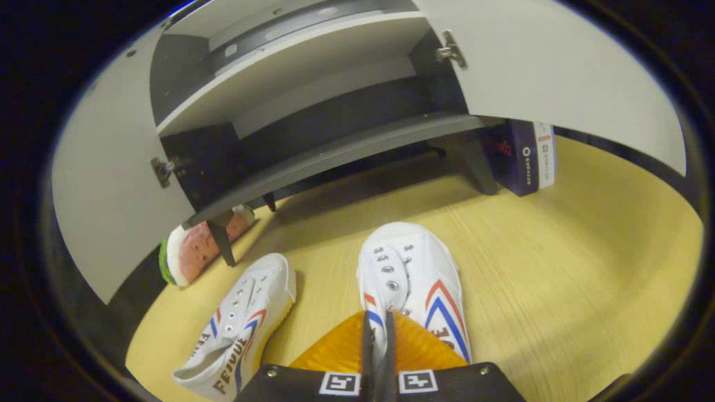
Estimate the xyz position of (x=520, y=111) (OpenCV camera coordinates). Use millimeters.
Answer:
(136, -93, 136)

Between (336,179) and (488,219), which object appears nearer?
(488,219)

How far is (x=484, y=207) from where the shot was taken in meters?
0.26

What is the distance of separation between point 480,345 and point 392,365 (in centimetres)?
8.4

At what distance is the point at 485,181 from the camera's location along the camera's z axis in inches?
10.71

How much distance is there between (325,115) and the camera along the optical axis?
47.6 cm

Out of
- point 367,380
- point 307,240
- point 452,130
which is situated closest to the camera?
point 367,380

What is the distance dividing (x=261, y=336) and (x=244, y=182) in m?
0.34

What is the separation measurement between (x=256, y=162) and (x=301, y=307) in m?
0.46

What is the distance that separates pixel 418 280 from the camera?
5.77 inches

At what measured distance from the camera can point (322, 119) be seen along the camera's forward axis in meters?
0.48

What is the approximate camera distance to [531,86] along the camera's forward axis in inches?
4.24

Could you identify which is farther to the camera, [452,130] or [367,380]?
[452,130]

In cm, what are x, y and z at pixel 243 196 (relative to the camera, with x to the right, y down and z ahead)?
(-15.9, -1.0, 27.7)

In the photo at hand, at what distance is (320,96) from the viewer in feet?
1.50

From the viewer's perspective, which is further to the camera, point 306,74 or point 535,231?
point 306,74

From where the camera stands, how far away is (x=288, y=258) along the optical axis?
311 millimetres

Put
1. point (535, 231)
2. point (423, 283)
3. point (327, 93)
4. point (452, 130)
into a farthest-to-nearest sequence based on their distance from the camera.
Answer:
point (327, 93), point (452, 130), point (535, 231), point (423, 283)

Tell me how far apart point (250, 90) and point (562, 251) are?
0.53 metres

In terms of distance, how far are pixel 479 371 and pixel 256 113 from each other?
2.024 feet

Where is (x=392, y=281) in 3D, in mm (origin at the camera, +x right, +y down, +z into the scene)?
(25, 67, 149)

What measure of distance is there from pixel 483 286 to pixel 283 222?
41.1cm

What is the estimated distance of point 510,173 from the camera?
25.2 cm
